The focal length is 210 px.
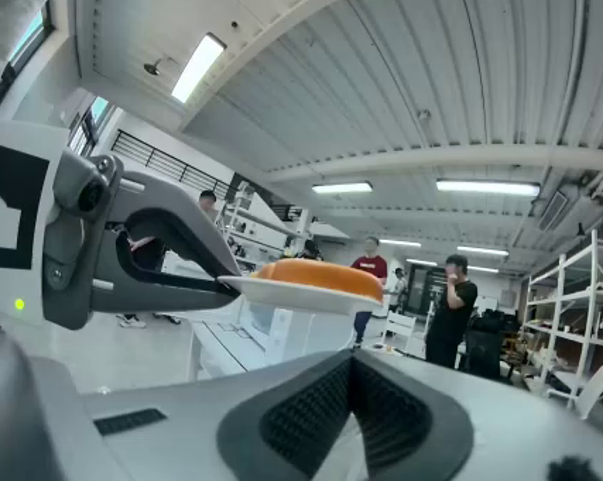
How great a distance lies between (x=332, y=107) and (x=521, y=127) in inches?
77.68

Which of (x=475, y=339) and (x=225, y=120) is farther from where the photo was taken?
(x=225, y=120)

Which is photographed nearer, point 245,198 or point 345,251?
point 245,198

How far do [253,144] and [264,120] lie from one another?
2.524 feet

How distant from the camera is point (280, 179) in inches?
162.89

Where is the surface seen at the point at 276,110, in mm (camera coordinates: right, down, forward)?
(-375, -1614, 2496)

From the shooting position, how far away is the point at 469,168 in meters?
2.083

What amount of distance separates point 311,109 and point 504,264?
535.4cm

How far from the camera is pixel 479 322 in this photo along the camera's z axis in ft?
6.073

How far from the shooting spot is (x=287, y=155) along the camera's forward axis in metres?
3.546

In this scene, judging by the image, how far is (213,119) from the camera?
304.1cm

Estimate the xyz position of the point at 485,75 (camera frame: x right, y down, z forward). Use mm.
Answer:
(1320, -1327, 1003)

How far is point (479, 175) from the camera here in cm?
210.0

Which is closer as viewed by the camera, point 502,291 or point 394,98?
point 394,98

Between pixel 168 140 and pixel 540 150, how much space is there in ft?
32.940

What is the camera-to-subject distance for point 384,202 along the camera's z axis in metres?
4.061

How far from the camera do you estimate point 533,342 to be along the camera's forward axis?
6.134 feet

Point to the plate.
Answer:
(283, 289)
